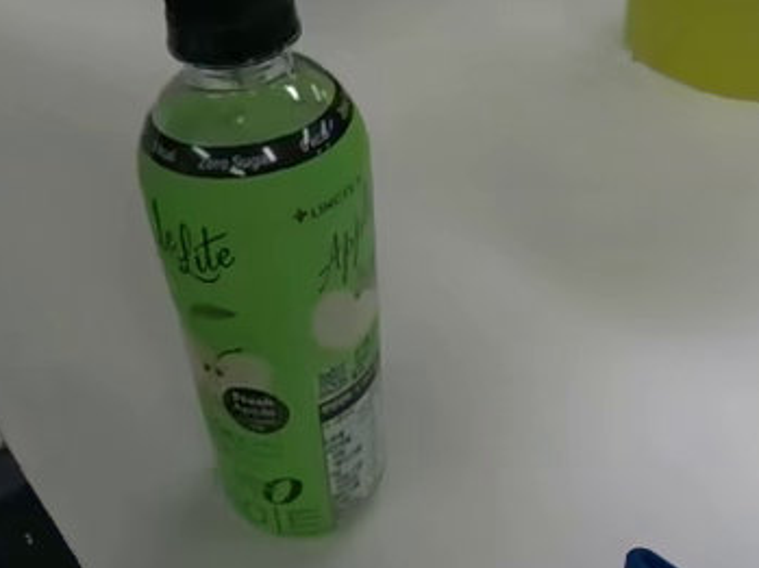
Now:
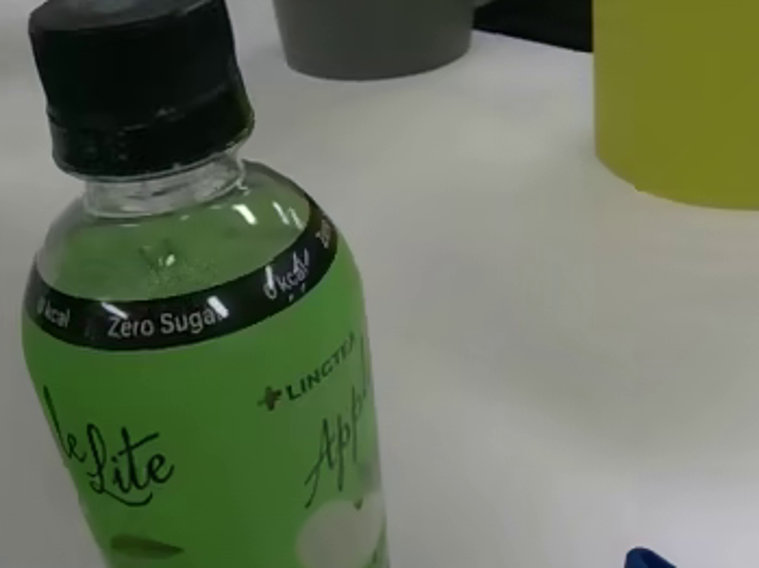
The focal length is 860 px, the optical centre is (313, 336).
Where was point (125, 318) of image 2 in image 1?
[208, 157]
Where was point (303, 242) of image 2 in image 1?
[329, 113]
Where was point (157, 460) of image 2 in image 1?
[224, 252]
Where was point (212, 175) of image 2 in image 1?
[271, 65]
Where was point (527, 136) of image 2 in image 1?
[563, 13]
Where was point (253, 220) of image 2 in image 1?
[297, 97]
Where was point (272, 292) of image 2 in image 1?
[306, 147]
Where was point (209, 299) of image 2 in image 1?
[264, 148]
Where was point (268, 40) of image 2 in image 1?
out of view
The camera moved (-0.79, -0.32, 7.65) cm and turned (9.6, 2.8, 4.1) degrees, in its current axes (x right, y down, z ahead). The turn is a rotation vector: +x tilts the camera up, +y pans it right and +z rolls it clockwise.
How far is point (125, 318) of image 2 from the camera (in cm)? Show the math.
Match in image 1: (208, 157)
Lens distortion: small
Corrected for the turn = (208, 157) rotated by (-9.6, -2.8, -4.1) degrees = (160, 312)
Parallax in x = 160 - 125 = 35 px
Pixels from centre = 160 - 313 = -153 px
Depth = (focal length * move right - pixels from centre * move ahead) / parallax = (860 * (-0.79) - (-153) * 7.65) / 35 = (-679.4 - (-1170.45)) / 35 = 491.05 / 35 = 14.0 cm
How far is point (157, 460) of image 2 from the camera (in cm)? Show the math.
Match in image 1: (224, 252)
Lens distortion: small
Corrected for the turn = (224, 252) rotated by (-9.6, -2.8, -4.1) degrees = (181, 404)
Parallax in y = 404 - 460 = -56 px
Pixels from centre = 404 - 336 = 68 px
Depth = (focal length * move down - pixels from centre * move ahead) / parallax = (860 * (-0.32) - 68 * 7.65) / (-56) = (-275.2 - 520.2) / (-56) = -795.4 / (-56) = 14.2 cm
